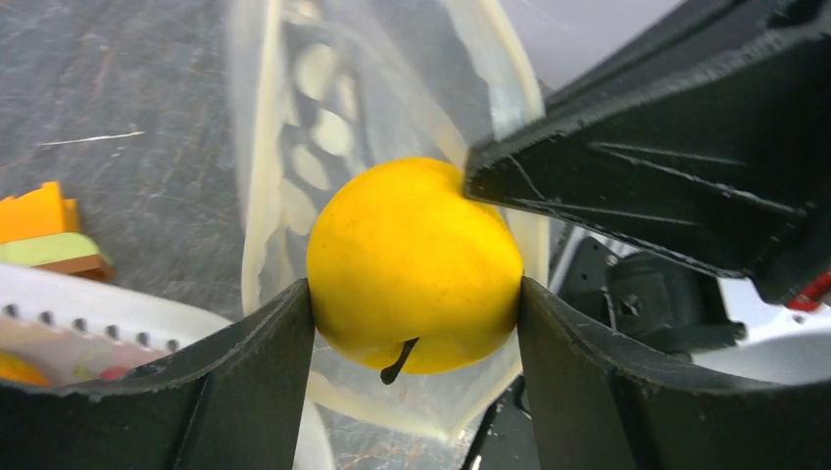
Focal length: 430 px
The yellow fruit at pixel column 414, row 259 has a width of 0.066 m.
